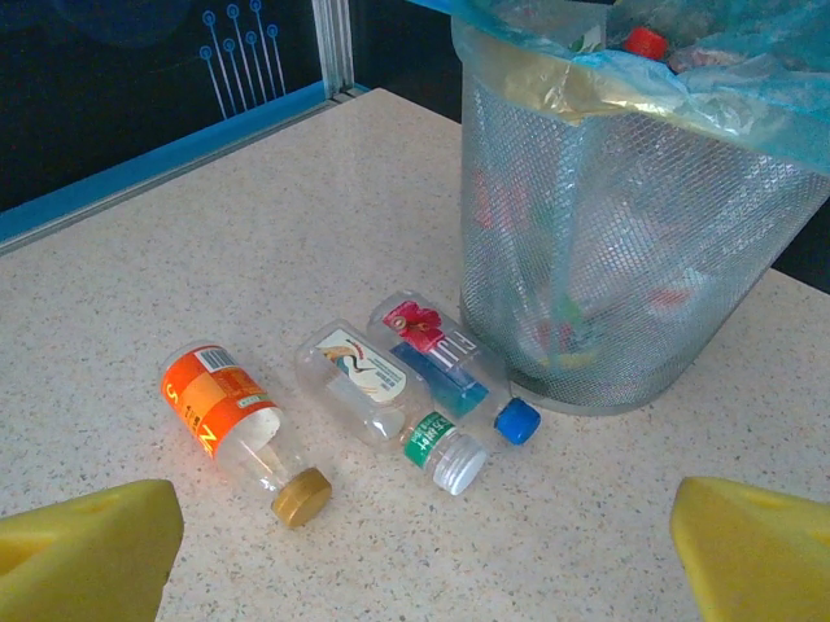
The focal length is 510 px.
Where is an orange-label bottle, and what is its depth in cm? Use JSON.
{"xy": [205, 388], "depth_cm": 36.7}
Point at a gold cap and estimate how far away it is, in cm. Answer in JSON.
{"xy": [306, 493], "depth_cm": 33.6}
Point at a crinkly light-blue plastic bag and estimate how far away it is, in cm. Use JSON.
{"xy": [747, 84], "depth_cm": 19.3}
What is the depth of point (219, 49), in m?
0.704
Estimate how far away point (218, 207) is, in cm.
60.7
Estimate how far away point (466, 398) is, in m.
0.388
